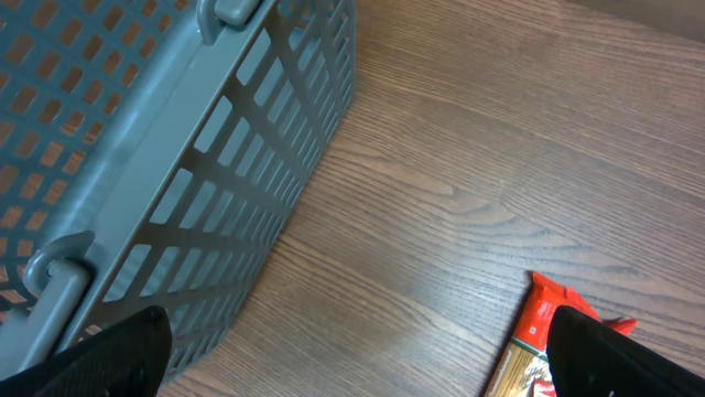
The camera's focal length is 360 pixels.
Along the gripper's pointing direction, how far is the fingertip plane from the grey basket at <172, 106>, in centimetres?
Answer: 4.8 centimetres
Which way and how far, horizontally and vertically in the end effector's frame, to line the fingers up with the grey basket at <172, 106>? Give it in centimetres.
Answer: Left: 5.9 centimetres and up: 4.8 centimetres
